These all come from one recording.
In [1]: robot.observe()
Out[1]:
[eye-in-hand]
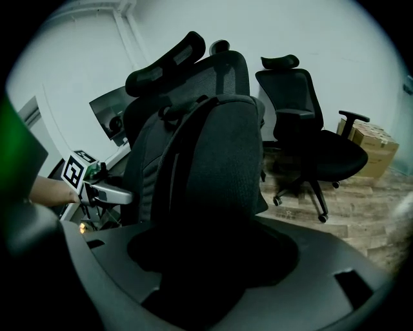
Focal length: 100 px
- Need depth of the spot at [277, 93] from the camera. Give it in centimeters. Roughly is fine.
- 62 centimetres
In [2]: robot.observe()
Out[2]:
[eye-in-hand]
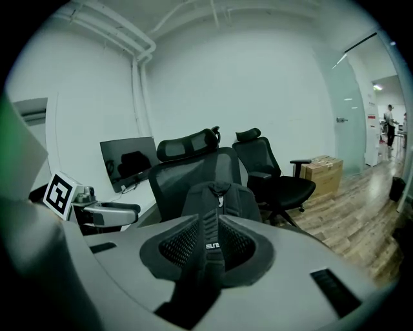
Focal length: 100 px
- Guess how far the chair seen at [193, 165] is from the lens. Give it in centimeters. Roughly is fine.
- 58 centimetres
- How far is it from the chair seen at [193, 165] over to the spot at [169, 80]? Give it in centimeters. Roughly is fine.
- 170 centimetres
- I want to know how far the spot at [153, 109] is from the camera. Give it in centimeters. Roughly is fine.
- 143 centimetres
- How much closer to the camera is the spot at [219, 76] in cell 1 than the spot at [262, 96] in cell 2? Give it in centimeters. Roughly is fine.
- 94 centimetres
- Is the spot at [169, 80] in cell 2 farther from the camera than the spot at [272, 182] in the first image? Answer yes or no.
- yes
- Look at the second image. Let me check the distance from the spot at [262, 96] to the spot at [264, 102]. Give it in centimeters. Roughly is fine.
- 10 centimetres
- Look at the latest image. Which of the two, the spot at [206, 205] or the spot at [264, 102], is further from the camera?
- the spot at [264, 102]
